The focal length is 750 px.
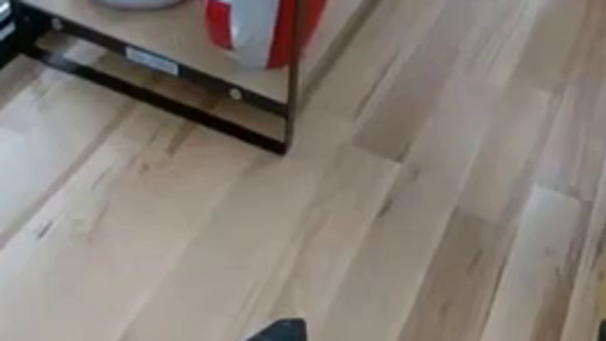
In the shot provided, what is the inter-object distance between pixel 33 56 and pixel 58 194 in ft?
0.431

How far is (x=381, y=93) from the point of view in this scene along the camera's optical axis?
55.7 cm

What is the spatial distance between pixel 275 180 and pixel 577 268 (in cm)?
20.2

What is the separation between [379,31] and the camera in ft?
2.004

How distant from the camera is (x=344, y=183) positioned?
492 millimetres

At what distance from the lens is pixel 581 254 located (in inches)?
18.28

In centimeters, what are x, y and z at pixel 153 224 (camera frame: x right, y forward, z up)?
(-8.7, 45.7, -3.3)

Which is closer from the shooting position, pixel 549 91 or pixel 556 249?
pixel 556 249

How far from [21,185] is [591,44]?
45.9 centimetres

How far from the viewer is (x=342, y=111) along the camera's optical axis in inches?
21.28

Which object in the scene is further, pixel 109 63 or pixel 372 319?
pixel 109 63

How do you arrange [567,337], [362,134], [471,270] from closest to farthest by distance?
[567,337]
[471,270]
[362,134]

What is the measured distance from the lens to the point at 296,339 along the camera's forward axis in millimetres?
98

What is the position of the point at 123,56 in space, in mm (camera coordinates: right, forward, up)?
(-114, 506, 73)

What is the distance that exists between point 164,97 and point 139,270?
14.4 cm

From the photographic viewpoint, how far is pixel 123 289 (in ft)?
1.389

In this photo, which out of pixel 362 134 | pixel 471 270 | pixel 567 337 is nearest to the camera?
pixel 567 337

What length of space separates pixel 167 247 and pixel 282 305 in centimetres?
7.7

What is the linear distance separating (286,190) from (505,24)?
10.82 inches

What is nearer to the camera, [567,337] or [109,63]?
[567,337]

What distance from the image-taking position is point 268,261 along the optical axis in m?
0.444

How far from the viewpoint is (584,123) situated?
1.818ft

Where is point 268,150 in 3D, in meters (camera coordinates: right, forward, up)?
(-0.021, 0.507, 0.012)
